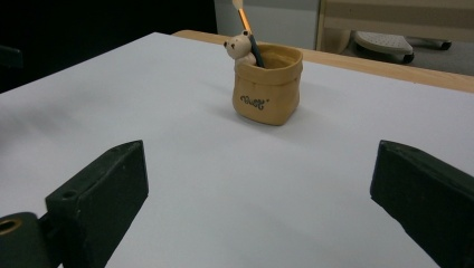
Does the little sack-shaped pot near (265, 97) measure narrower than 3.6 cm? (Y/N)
N
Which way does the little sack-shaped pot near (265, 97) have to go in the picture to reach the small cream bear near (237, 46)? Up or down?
up
